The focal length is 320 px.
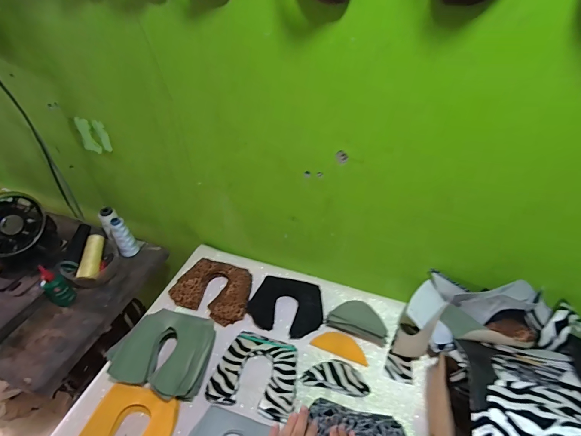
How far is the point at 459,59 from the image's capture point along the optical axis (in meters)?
0.402

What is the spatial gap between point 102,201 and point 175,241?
0.235m

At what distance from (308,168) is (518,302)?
0.419m

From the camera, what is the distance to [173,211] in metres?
0.810

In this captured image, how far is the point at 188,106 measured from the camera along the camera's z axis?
588mm

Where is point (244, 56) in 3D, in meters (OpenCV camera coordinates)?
(-0.073, -0.255, 0.499)

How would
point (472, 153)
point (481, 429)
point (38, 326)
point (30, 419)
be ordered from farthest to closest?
point (30, 419)
point (38, 326)
point (472, 153)
point (481, 429)

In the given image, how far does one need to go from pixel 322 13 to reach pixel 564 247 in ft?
1.749

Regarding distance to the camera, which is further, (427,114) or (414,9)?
(427,114)

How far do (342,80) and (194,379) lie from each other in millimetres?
549

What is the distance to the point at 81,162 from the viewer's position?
82.5 centimetres

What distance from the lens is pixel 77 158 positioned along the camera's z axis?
82.0 cm

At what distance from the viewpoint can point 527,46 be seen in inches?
14.48

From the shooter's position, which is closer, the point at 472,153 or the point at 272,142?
the point at 472,153

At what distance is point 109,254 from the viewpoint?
79.6 centimetres

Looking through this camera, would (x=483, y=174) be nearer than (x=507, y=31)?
No

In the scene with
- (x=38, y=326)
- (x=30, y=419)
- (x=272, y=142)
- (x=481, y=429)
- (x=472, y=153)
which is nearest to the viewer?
(x=481, y=429)

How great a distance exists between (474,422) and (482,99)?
1.423 feet

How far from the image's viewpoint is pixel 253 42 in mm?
476

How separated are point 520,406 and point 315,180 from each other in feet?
1.463

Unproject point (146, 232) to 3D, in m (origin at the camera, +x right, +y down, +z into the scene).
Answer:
(-0.430, 0.043, 0.945)

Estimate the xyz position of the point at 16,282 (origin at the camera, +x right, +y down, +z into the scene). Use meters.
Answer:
(-0.644, 0.152, 0.742)

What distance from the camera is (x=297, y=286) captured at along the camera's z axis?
717mm
